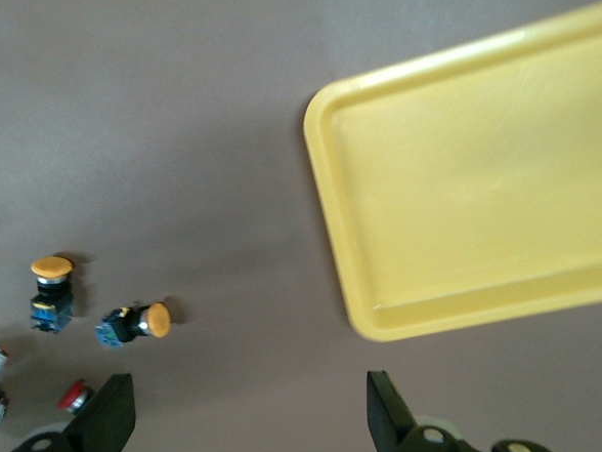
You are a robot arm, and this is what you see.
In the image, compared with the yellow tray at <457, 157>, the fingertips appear lower.
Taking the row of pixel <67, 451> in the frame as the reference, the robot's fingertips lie above it.
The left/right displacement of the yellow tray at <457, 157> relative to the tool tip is 185 mm to the right.
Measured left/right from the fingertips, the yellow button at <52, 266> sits 227 mm to the left.
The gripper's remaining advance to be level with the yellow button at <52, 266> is 263 mm.
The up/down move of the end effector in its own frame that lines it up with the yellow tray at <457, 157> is 109 mm up.
